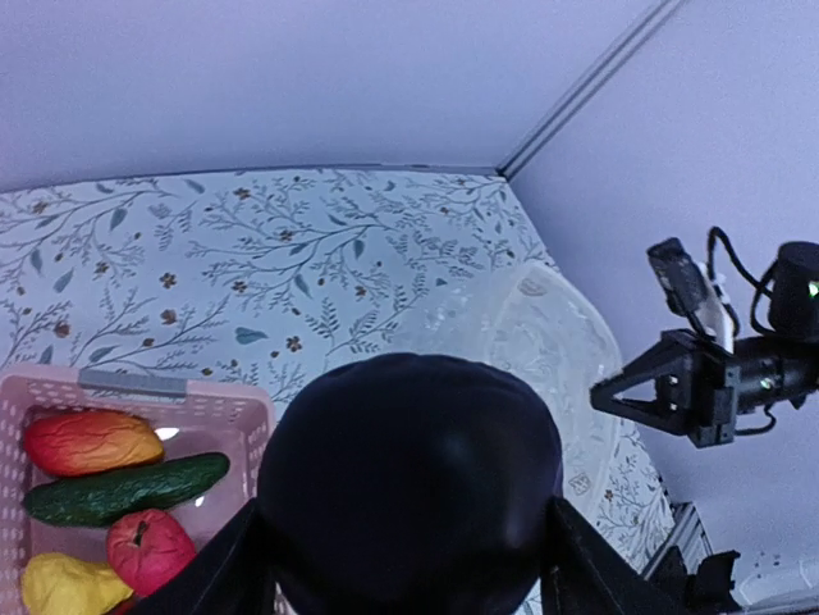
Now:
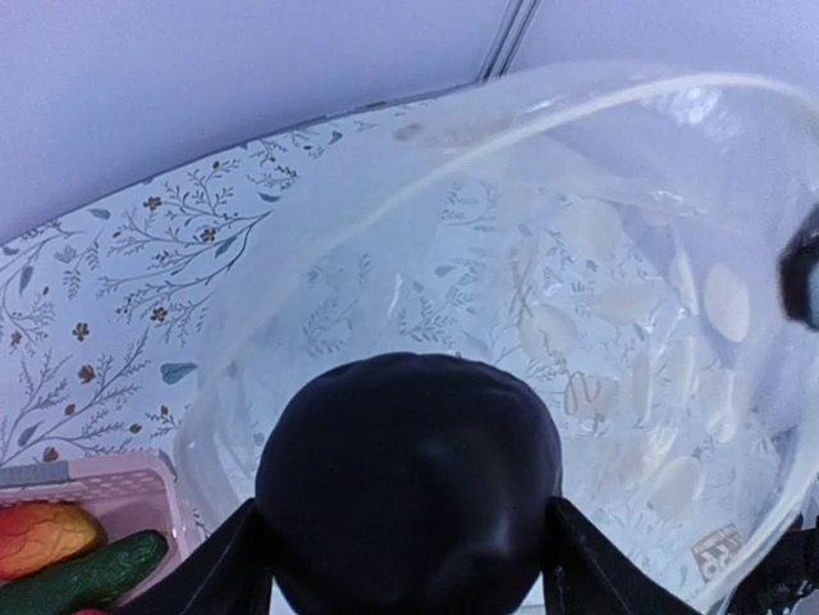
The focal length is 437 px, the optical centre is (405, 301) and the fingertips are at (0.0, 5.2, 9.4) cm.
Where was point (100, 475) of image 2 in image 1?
[208, 397]
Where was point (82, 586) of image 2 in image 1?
[149, 489]
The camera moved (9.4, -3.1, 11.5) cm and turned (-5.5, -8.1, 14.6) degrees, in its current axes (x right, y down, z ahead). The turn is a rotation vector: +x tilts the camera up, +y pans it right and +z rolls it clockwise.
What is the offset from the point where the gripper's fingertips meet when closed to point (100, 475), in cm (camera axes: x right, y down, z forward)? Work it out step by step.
Match in image 1: (208, 397)
Lens distortion: too large to triangulate
Estimated depth ≈ 19.1 cm
Right of the camera ≈ -17.2 cm
Down from the camera ≈ 9.8 cm
Offset = (right, down, depth) - fingertips = (-17.2, 9.8, 19.1) - (0.0, 5.2, 9.4) = (-17.2, 4.6, 9.7) cm
Would closing now pinch that exact spot? no
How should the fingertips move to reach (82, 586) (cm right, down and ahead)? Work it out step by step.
Match in image 1: (149, 489)
Lens distortion: too large to triangulate
Estimated depth ≈ 18.3 cm
Right of the camera ≈ -20.5 cm
Down from the camera ≈ 18.1 cm
Offset = (right, down, depth) - fingertips = (-20.5, 18.1, 18.3) - (0.0, 5.2, 9.4) = (-20.5, 12.9, 8.9) cm
Would closing now pinch that exact spot? no
